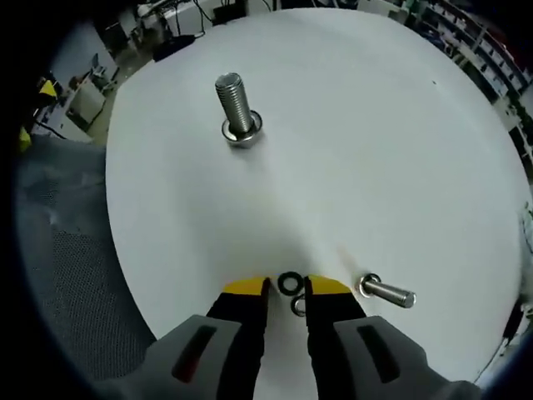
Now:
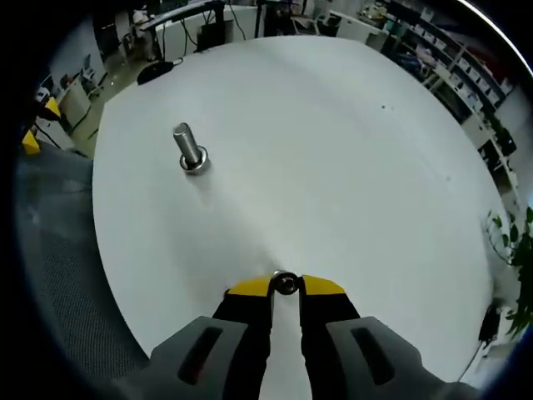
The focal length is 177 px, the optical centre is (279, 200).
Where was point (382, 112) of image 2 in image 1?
[432, 89]
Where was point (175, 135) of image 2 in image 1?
[219, 88]
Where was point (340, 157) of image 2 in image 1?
[409, 132]
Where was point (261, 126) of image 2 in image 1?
[319, 91]
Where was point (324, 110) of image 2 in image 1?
[381, 80]
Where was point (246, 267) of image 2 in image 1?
[321, 269]
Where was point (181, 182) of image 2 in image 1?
[224, 155]
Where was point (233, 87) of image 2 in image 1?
[273, 52]
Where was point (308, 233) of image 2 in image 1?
[391, 221]
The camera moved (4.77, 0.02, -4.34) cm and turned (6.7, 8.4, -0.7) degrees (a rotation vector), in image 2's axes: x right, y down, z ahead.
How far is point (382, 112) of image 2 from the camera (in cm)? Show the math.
Match in image 1: (432, 89)
Lens distortion: too large to triangulate
Estimated depth ≈ 30.2 cm
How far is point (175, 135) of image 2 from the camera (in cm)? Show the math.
Match in image 1: (219, 88)
Lens distortion: too large to triangulate
Estimated depth ≈ 14.3 cm
